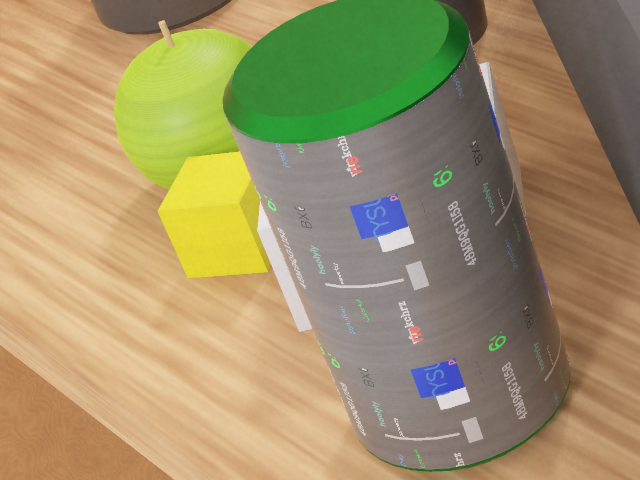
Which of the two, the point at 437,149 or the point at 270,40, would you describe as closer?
the point at 437,149

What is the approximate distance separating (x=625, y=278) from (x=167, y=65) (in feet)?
0.612

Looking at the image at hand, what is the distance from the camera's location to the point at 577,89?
0.608m

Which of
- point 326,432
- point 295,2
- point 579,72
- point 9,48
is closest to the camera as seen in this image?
point 326,432

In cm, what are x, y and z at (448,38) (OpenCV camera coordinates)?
(3.2, -5.0, 42.3)

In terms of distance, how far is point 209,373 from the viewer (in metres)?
0.551

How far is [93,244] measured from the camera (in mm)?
637

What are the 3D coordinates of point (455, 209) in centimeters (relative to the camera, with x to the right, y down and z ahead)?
(3.4, -0.8, 43.0)

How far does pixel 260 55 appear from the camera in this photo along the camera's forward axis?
44.6 centimetres

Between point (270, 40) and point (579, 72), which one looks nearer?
point (270, 40)

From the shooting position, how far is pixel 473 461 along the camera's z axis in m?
0.471

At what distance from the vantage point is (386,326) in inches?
17.51

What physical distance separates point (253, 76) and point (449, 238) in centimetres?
6.5

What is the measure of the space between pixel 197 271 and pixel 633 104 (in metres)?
0.196

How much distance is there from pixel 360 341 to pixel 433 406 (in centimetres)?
2.8

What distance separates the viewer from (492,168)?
43.7cm

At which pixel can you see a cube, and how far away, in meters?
(215, 218), 0.576 meters

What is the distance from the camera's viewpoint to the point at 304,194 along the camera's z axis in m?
0.425
